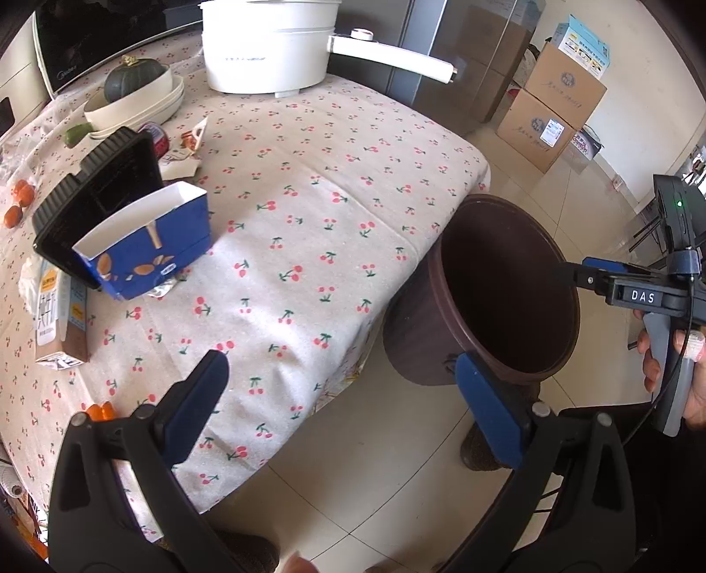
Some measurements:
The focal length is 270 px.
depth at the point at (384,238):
23.1 centimetres
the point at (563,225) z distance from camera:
82.2 centimetres
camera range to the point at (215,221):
21.8 centimetres
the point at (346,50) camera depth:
32.0 centimetres
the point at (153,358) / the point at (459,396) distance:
54.2 centimetres
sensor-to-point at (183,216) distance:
15.5 centimetres
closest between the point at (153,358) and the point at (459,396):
the point at (153,358)
